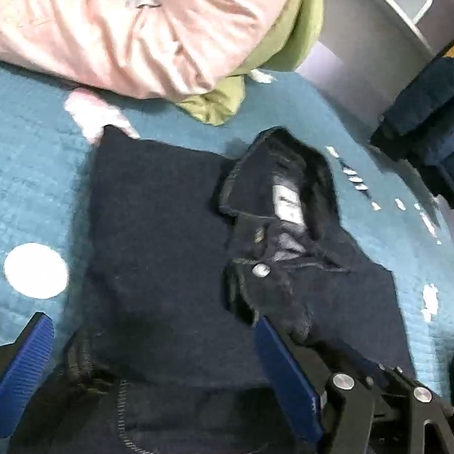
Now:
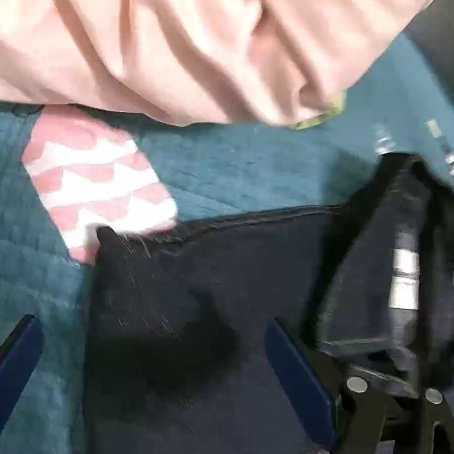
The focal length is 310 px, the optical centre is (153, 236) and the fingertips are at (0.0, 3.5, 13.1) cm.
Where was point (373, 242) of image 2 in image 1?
[255, 165]
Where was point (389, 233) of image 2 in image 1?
[266, 167]
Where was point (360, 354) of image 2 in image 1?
[255, 221]
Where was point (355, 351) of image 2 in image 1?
[251, 219]
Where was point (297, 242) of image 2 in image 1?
[205, 162]
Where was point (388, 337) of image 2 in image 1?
[274, 219]
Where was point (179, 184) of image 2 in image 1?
[140, 129]
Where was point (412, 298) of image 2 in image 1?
[297, 216]
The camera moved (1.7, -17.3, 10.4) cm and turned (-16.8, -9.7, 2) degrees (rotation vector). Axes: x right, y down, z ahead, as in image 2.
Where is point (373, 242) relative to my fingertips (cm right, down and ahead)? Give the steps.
In image 1: (255, 165)
Lens distortion: large, but it mostly cancels out here
With the camera's turn undone = (255, 165) rotated by (16.8, 9.7, -2) degrees = (331, 43)
Parallax in y = 43 − 242 = -199 px
Pixels from centre = 43 − 236 = -193 px
Depth = (focal length × move down − pixels from centre × move ahead) ÷ parallax = (310 × (-17.3) − (-193) × 10.4) ÷ (-199) = (-5363 − (-2007.2)) ÷ (-199) = -3355.8 ÷ (-199) = 16.9 cm
Right of the camera ≈ 14.7 cm
Down from the camera ≈ 0.4 cm
Offset = (right, down, depth) − fingertips = (14.7, 0.4, 16.9) − (0.0, 3.5, 13.1) = (14.7, -3.1, 3.8) cm
Between the fingers? no
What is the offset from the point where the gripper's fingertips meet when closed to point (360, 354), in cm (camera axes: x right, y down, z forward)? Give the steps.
In image 1: (255, 221)
Lens distortion: too large to triangulate
Depth ≈ 15.6 cm
Right of the camera ≈ 13.3 cm
Down from the camera ≈ 7.6 cm
Offset = (right, down, depth) − fingertips = (13.3, 7.6, 15.6) − (0.0, 3.5, 13.1) = (13.3, 4.1, 2.5) cm
Between the fingers? no
